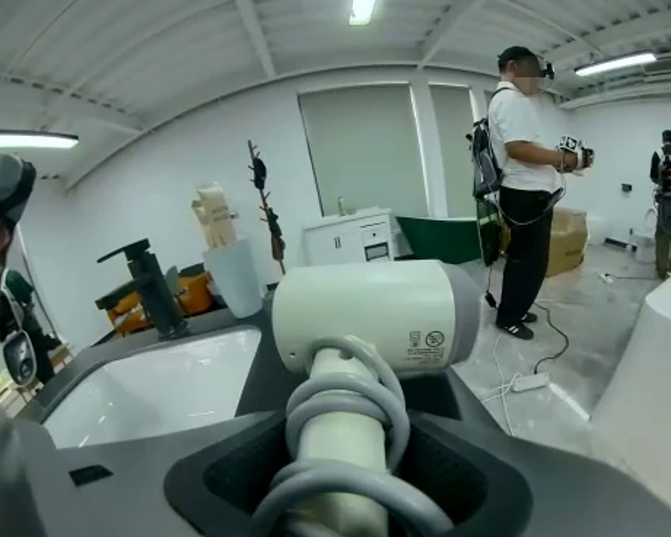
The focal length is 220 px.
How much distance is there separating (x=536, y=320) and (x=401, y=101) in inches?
119.32

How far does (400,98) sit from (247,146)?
81.95 inches

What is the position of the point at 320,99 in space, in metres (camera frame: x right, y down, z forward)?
(-0.214, -2.139, 2.499)

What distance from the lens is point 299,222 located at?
282.9cm

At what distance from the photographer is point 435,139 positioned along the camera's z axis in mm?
2675

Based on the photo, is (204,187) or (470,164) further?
(470,164)

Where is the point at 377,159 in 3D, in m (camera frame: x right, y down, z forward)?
(0.531, -1.451, 2.788)

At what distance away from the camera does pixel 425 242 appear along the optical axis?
252.3 cm

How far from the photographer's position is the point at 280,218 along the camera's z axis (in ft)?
9.15

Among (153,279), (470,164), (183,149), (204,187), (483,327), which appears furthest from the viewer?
(470,164)

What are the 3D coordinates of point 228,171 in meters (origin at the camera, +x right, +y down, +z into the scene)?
(-1.333, -1.233, 2.567)

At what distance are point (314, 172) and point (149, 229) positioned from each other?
238.6cm

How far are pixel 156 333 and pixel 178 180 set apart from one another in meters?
3.01

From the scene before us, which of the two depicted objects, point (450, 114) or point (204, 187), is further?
point (450, 114)

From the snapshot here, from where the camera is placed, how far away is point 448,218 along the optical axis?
2.97 metres

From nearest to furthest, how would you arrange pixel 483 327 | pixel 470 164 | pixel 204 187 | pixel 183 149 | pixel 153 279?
pixel 204 187 < pixel 153 279 < pixel 483 327 < pixel 183 149 < pixel 470 164

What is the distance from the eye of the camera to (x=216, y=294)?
2.40m

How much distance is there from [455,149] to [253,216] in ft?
9.67

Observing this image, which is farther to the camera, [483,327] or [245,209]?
[245,209]

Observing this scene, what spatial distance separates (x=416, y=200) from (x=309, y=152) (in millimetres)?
1573

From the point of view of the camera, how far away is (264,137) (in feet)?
8.26

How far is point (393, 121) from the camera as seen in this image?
2668 mm

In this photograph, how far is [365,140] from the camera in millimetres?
2705
